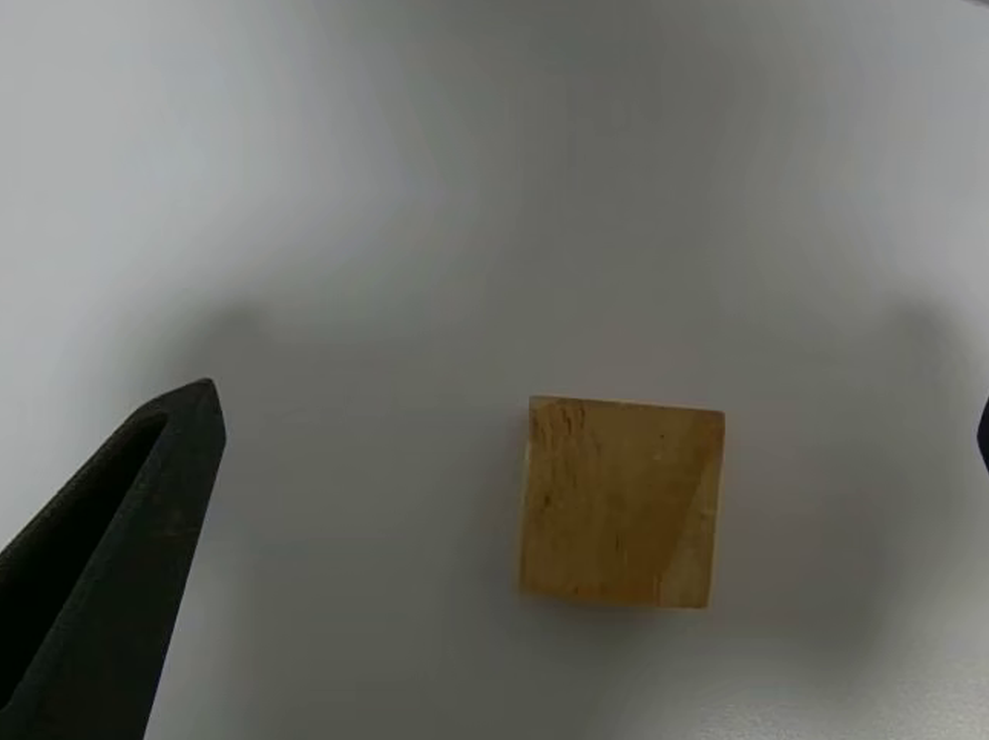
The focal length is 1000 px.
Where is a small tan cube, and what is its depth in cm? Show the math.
Pixel: (623, 460)
Opposite edges: (613, 604), (628, 402)
Span in pixels = sqrt((628 - 613)**2 + (604 - 402)**2) = 203 px
True span ~ 2.7 cm
Depth = focal length * true span / span in pixels = 1000 * 2.7 / 203 = 13.3 cm
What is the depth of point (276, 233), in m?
0.159
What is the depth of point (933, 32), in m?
0.153
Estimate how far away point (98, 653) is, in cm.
8.5
